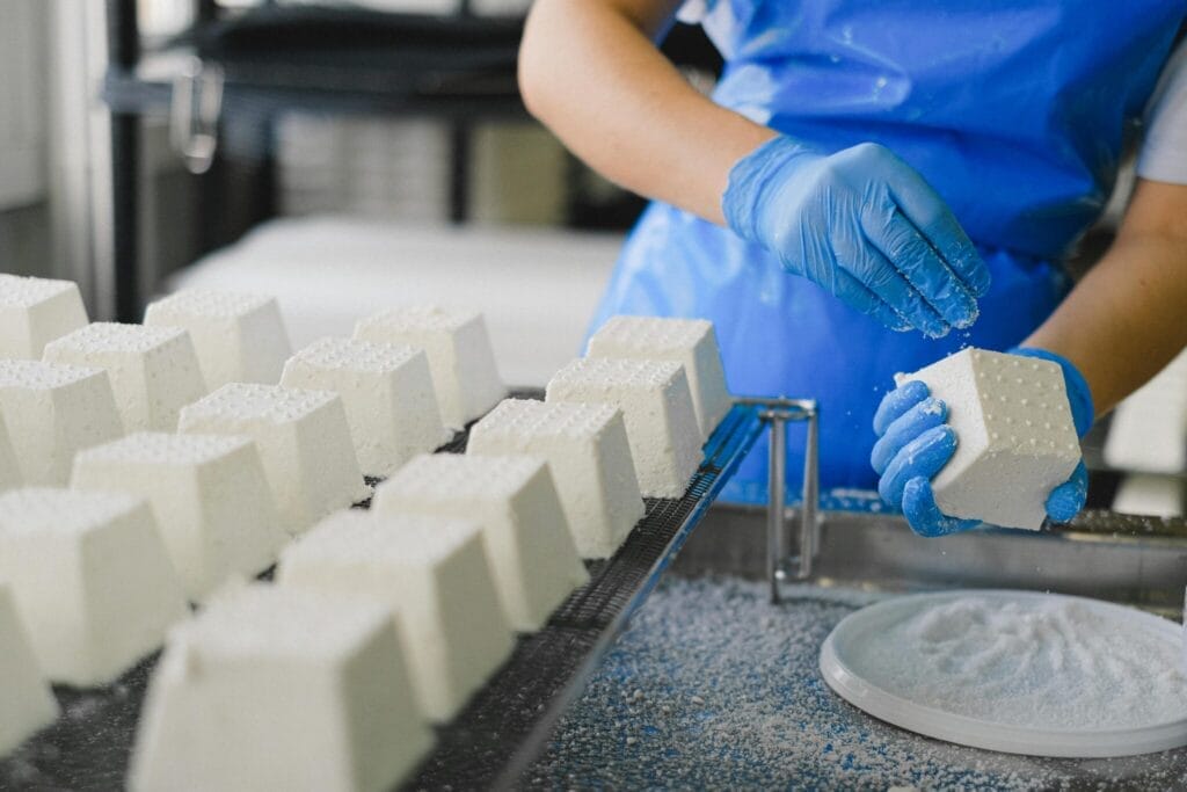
Q: Measure the width of the metal bracket at pixel <779, 527> from the image. Use a full sentence.
A: For the metal bracket at pixel <779, 527>, the width is 0.03 meters.
Q: The white cheese block at pixel <416, 593> and the metal bracket at pixel <779, 527>: distance? Use a full sentence.
A: The distance from the white cheese block at pixel <416, 593> to the metal bracket at pixel <779, 527> is 0.44 meters.
Q: Give your best guess for how wide the blue latex glove at pixel <859, 232> is. Use a full sentence.
A: For the blue latex glove at pixel <859, 232>, the width is 0.09 meters.
Q: ok so the metal bracket at pixel <779, 527> or the white cheese block at pixel <416, 593>, which is the big one
Use a full sentence.
A: Between the white cheese block at pixel <416, 593> and the metal bracket at pixel <779, 527>, the bigger item is the metal bracket.
Q: I'm trying to figure out if the blue latex glove at pixel <859, 232> or the white cheese block at pixel <416, 593> is closer to the camera. Which? Use a full sentence.
A: Of the blue latex glove at pixel <859, 232> and the white cheese block at pixel <416, 593>, the lower depth value goes to the white cheese block.
